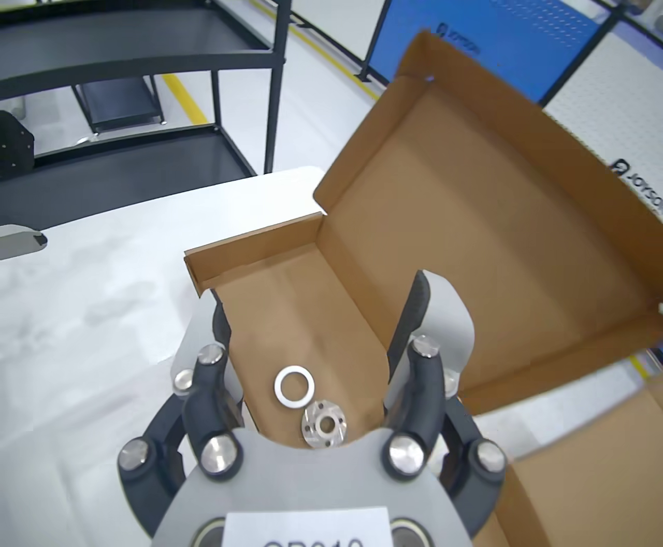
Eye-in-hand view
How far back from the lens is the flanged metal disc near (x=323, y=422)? 29.0 cm.
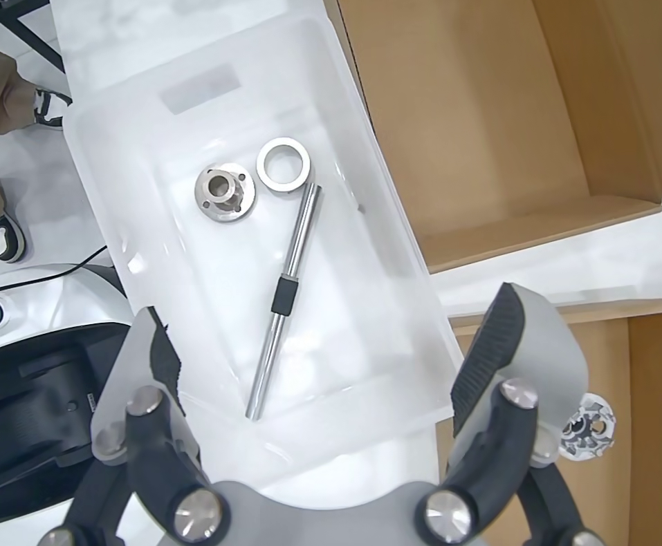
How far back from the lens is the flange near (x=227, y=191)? 30.7 cm.
